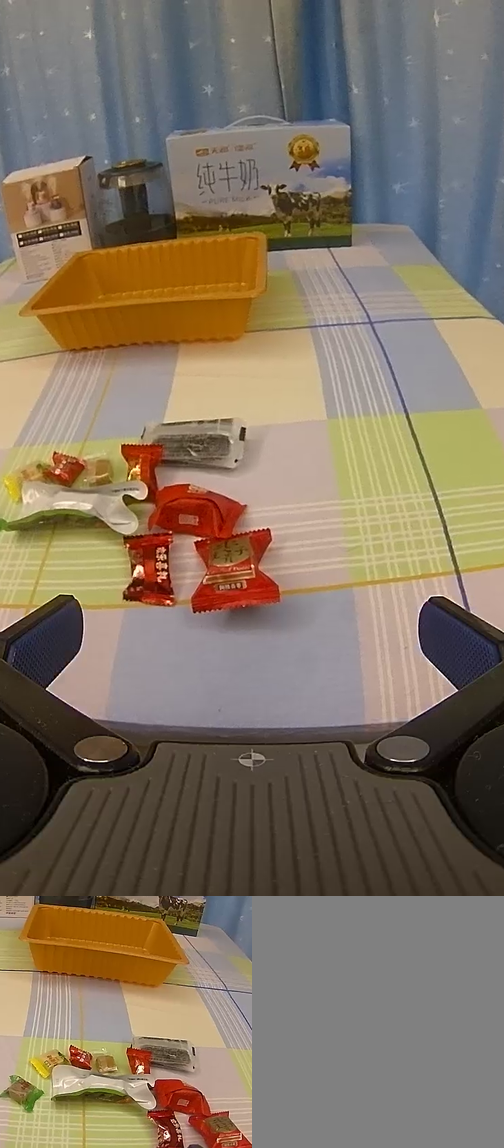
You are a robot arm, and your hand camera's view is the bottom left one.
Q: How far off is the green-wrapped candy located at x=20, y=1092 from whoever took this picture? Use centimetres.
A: 32.9 centimetres or so.
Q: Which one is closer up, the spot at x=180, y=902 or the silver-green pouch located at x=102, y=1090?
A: The silver-green pouch located at x=102, y=1090, by the look of it.
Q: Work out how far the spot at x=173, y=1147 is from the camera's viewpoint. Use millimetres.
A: Roughly 324 millimetres from the viewpoint.
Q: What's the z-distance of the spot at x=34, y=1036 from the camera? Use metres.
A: 0.426 metres.
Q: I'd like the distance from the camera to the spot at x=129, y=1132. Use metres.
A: Depth: 0.337 metres.
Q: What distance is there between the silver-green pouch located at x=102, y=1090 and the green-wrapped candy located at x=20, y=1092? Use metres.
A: approx 0.085 metres
